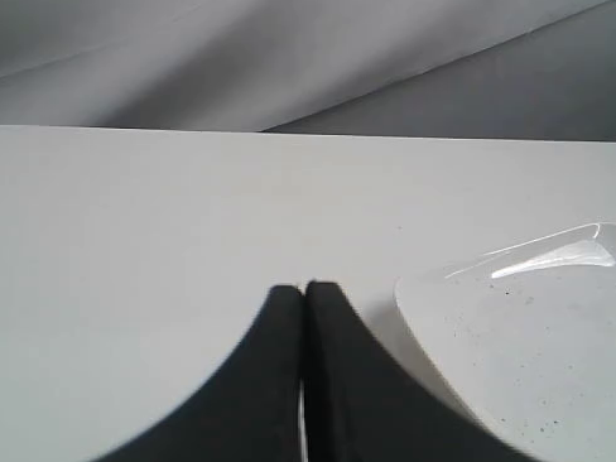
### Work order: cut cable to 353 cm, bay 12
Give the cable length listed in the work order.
The cable length listed is 353 cm.

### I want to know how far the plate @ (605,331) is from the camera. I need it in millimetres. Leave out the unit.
395

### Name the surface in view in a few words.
A plain white tabletop.

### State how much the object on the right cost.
I can't tell its price from the photo.

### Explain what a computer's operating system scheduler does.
It decides which process or thread gets to run on the processor and when.

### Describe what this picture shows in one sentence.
A white, plate-like object with a raised rim sits at the right on a plain white surface, with dark gripper fingers at the bottom and a grey backdrop behind.

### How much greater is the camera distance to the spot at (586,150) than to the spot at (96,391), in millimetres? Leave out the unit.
269

